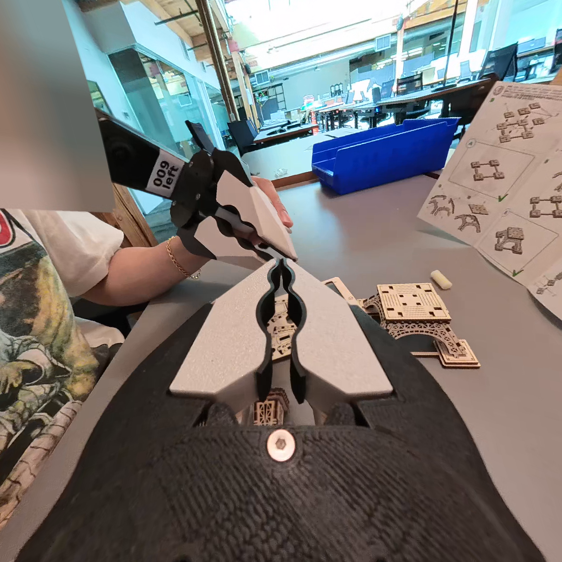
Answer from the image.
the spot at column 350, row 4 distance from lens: 4.542 metres
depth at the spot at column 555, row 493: 0.124 metres
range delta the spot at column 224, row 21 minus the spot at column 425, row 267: 4.274 metres
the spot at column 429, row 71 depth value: 4.228 metres
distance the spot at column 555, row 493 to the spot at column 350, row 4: 7.113 metres
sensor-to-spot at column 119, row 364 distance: 0.271 metres
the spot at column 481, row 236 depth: 0.295 metres
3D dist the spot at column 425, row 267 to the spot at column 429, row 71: 5.971 metres
